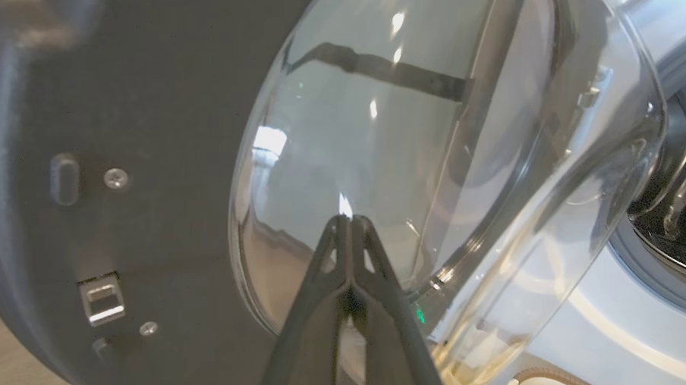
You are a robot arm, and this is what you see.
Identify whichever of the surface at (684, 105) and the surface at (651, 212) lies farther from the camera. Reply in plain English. The surface at (651, 212), I'd say.
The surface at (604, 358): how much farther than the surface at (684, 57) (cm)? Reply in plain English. Depth difference is 15.8 cm.
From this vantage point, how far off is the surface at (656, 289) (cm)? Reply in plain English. That's 41.5 cm.
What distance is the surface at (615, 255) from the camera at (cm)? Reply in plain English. Somewhere near 42.9 cm.
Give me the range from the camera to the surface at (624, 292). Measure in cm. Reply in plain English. The camera is 43.7 cm from the surface at (624, 292).
